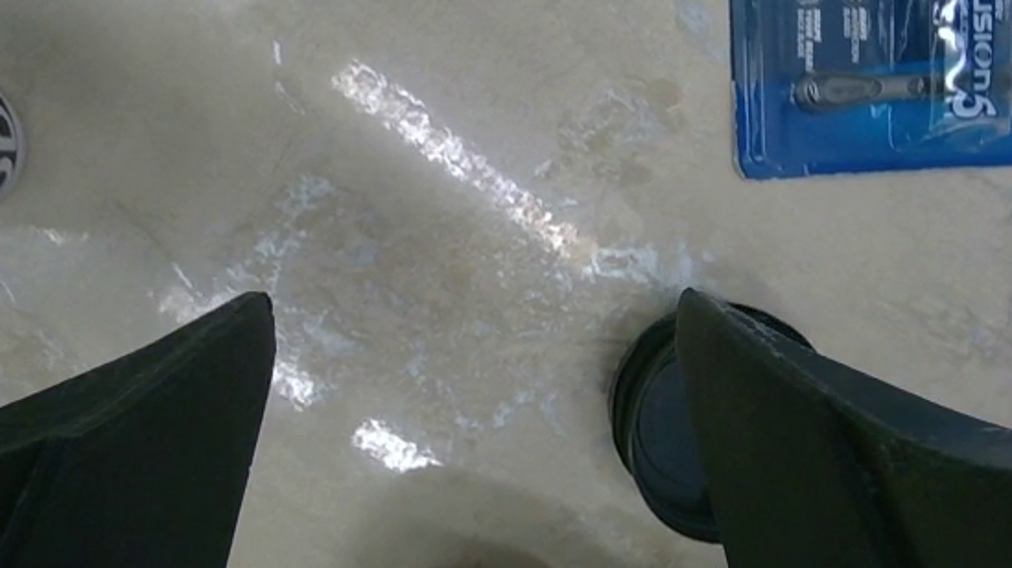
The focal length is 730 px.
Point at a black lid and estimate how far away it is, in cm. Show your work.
Position in the image: (666, 421)
Edge pixels: (636, 342), (675, 530)
Span in pixels = sqrt((675 - 636)**2 + (530 - 342)**2) = 192 px
Physical span ~ 7.5 cm
Distance from the camera = focal length * physical span / span in pixels = 730 * 7.5 / 192 = 28.5 cm
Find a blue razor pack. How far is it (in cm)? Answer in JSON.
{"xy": [891, 58], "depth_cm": 32.6}
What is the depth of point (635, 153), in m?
0.319
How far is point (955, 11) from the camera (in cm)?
32.8
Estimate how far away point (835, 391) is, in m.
0.091
